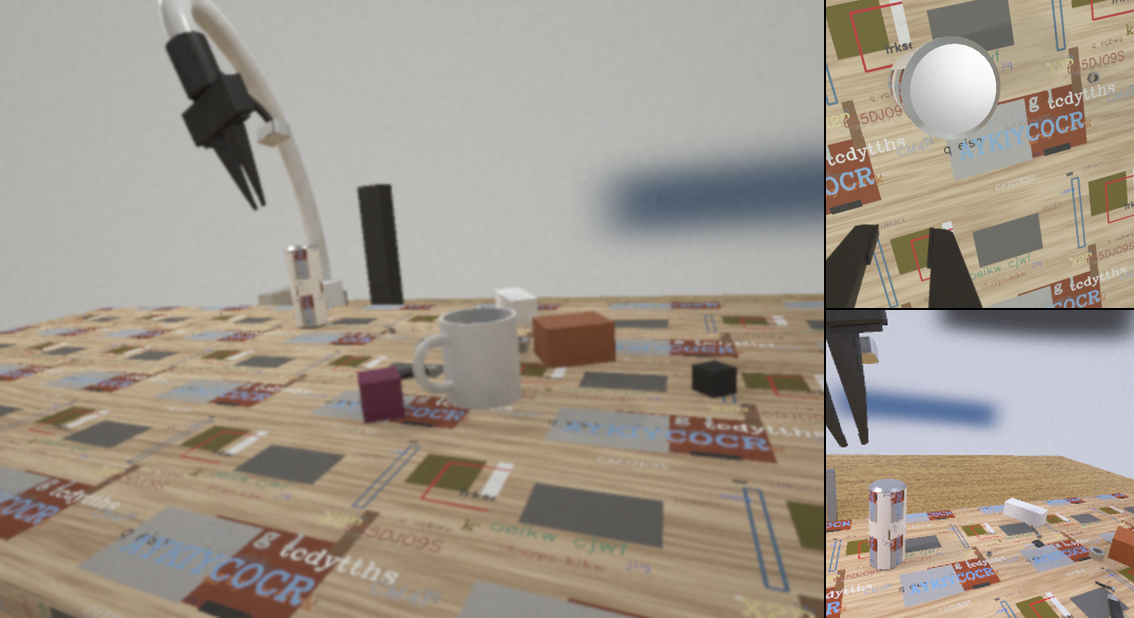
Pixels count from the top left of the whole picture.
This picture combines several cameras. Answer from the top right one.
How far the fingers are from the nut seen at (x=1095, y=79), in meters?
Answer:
0.290
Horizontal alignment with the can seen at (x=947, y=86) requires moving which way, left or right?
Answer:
right
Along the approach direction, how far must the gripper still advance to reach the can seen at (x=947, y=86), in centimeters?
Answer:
7.5
